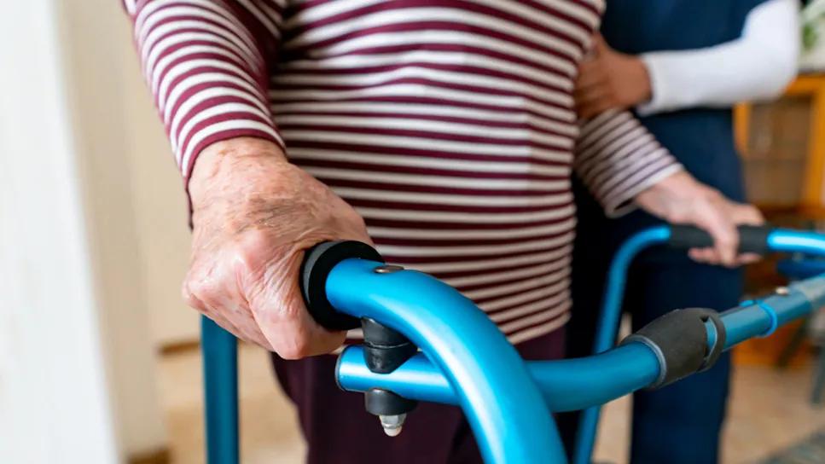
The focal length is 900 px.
the cuff of sleeve located at x=221, y=136 depth value:
666 mm
point x=371, y=194 depth value:
866 mm
point x=517, y=176 depth value:
929 mm
